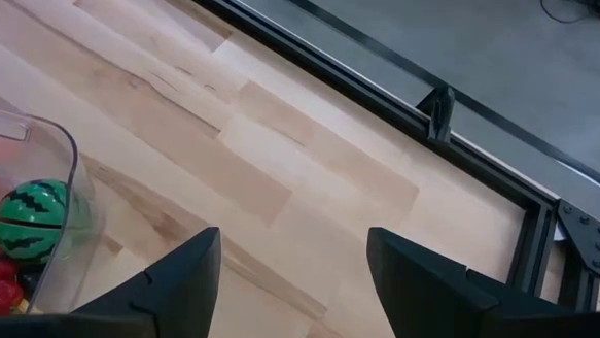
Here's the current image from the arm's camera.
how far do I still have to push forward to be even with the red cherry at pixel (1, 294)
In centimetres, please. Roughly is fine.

Looks like 9 cm.

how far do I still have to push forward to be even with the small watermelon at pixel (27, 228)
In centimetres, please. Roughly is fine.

Looks like 10 cm.

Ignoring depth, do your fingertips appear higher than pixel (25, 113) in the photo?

No.

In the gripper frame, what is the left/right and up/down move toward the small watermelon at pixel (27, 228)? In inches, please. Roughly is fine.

Move 7 in left and 2 in down.

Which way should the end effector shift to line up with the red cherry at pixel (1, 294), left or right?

I'd say left.

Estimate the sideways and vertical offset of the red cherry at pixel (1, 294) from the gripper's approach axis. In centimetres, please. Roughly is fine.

Go 20 cm left and 10 cm down.

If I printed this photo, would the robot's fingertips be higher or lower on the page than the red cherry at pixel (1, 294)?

The robot's fingertips are higher in the photo.

